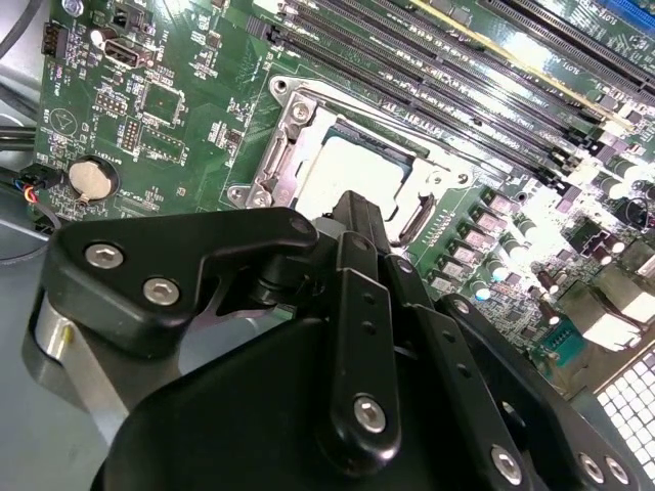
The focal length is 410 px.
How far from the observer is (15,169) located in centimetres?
21.5

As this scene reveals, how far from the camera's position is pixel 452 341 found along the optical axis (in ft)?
0.302

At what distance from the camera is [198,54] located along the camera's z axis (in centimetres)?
17.0

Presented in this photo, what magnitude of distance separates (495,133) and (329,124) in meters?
0.075

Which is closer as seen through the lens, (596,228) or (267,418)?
(267,418)

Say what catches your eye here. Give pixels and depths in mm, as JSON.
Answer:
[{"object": "cpu", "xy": [344, 173], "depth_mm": 185}, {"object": "green motherboard", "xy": [183, 92], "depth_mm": 178}]

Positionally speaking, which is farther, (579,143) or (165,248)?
(579,143)

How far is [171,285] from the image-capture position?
73 mm

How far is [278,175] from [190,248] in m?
0.109

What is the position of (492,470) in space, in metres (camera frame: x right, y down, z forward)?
(0.026, 0.035, 0.062)

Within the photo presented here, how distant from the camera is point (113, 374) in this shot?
6.6 centimetres

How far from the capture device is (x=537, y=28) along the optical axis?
0.510 feet

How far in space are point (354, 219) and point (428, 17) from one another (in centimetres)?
8.9

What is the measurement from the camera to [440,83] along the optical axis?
0.170m

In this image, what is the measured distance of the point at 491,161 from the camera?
0.188m

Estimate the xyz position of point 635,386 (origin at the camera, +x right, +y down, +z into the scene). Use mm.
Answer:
(150, 69, 195)

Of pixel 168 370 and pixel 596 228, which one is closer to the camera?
pixel 168 370

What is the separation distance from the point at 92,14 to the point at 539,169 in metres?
0.204
